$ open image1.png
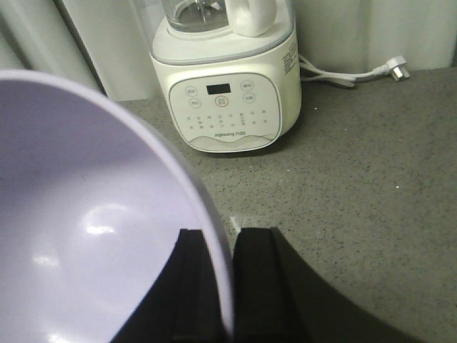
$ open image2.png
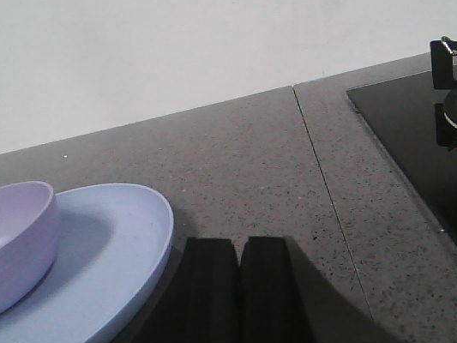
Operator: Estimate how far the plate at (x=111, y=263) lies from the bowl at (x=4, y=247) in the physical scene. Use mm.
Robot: about 79 millimeters
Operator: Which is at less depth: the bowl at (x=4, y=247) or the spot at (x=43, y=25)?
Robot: the bowl at (x=4, y=247)
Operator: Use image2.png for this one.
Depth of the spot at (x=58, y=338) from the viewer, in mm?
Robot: about 265 millimeters
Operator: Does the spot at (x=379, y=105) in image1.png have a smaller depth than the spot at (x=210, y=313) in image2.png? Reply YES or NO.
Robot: NO
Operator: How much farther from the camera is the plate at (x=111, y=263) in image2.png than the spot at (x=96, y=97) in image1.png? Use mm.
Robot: 218 millimeters
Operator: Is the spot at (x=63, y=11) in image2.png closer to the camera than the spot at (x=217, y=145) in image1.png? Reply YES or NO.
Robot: NO
